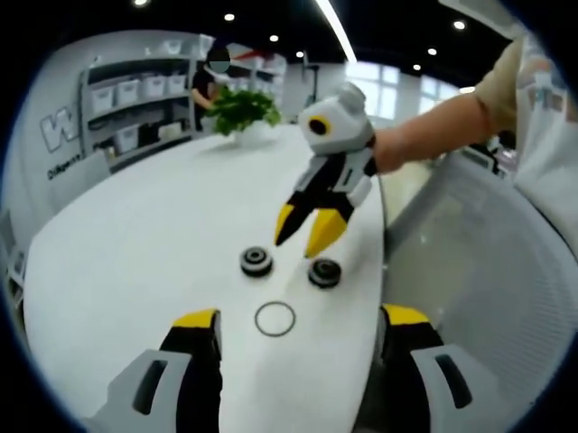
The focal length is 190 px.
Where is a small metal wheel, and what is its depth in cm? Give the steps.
Position in the image: (256, 259)
Edges: (240, 262), (272, 262)
Size in the image = 272 - 240 = 32 px
True size ≈ 4.1 cm
Depth = focal length × true size / size in the image = 190 × 4.1 / 32 = 24.3 cm
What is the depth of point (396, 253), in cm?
29.7
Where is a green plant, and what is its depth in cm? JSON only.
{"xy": [237, 108], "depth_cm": 68.8}
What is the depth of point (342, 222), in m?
0.173
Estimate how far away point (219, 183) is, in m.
0.479
